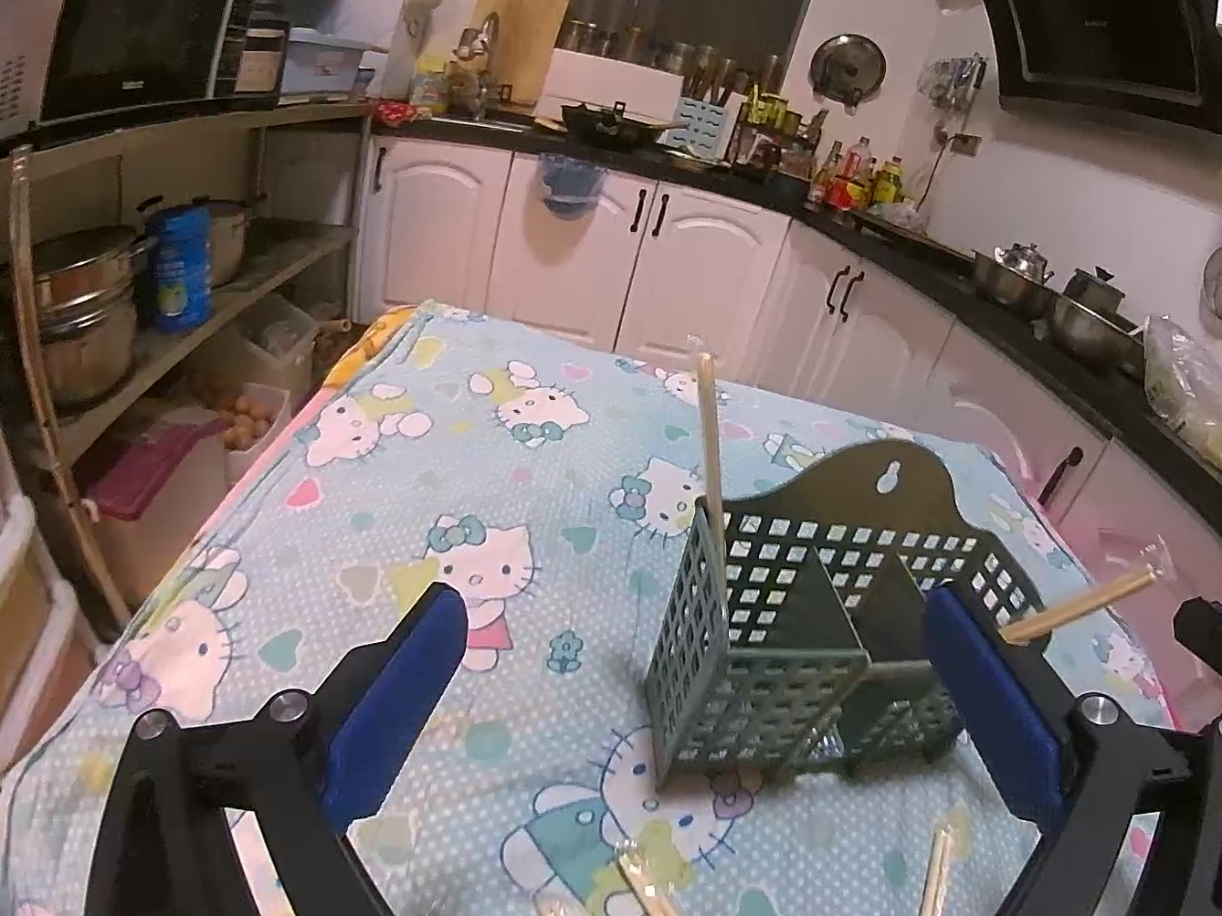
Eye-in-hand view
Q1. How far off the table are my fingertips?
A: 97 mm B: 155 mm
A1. B

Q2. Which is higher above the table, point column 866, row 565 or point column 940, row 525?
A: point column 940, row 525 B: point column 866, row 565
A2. A

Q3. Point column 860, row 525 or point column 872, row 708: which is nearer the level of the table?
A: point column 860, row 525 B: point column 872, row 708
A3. B

